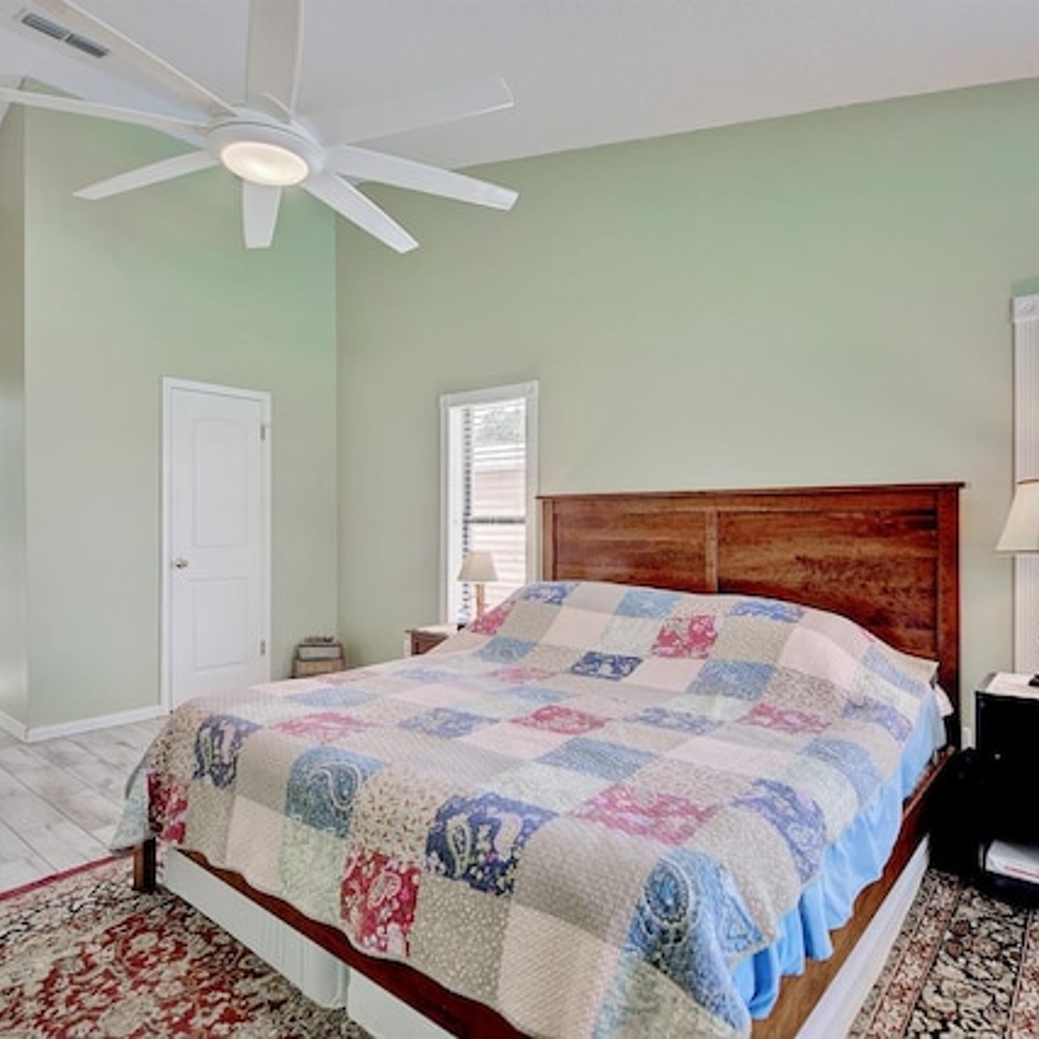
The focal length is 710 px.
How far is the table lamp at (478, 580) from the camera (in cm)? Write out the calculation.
Opposite edges: (469, 549), (482, 615)
Real size ~ 36.8 cm
Apparent size = sqrt((482 - 469)**2 + (615 - 549)**2) = 67 px
Distance = focal length * real size / apparent size = 710 * 36.8 / 67 = 390.0 cm
